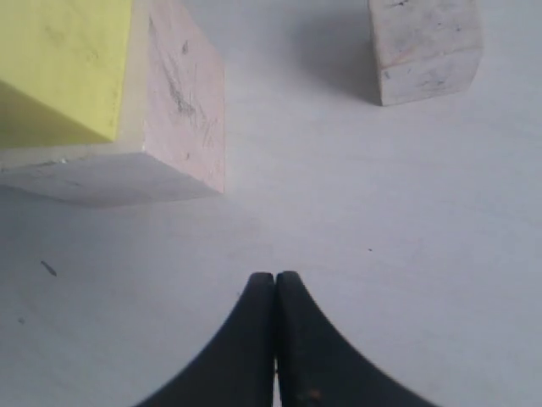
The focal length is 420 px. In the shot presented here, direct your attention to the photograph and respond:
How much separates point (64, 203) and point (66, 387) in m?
0.10

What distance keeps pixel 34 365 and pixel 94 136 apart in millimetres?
161

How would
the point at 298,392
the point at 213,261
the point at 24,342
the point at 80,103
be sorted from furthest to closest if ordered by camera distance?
the point at 24,342 > the point at 213,261 > the point at 80,103 > the point at 298,392

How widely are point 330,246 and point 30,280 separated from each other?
17.4 cm

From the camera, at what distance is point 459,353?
6.94 inches

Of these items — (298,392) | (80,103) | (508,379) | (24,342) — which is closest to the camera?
(298,392)

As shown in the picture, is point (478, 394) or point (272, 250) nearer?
point (478, 394)

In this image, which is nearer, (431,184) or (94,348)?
(431,184)

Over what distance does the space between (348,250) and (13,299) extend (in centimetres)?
19.4

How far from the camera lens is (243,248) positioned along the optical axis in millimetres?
212

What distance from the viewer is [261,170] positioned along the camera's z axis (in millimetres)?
218

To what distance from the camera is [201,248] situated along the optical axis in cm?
21.8

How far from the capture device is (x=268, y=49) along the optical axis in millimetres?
233

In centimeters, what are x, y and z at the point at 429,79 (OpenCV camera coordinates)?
(7.0, -4.7, 18.3)

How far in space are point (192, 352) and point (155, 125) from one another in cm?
11.7

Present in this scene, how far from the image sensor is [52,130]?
13.6 centimetres

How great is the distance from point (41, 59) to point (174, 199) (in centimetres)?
12.0

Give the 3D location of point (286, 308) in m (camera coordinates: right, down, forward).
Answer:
(0.004, 0.027, 0.094)

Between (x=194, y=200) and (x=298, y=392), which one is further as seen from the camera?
(x=194, y=200)

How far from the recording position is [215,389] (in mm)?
65

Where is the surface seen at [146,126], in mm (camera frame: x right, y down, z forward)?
(-44, -21, 149)

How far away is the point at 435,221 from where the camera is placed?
19.0 cm

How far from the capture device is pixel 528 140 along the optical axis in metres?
0.19
